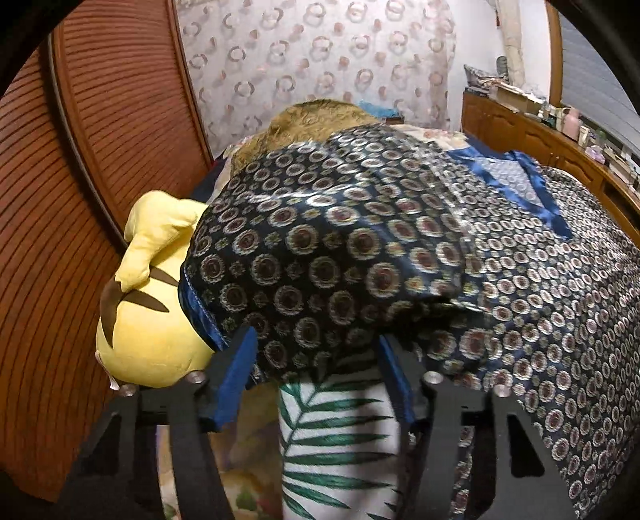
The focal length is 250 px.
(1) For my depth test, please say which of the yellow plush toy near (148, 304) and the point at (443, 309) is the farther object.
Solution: the yellow plush toy near (148, 304)
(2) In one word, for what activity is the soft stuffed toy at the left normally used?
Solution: Play
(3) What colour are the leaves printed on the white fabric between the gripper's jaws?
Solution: Dark green
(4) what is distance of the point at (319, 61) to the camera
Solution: about 1366 mm
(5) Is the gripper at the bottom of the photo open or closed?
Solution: It is open.
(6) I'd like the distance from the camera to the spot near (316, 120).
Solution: about 260 mm
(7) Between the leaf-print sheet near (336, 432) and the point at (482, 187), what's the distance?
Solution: about 296 mm
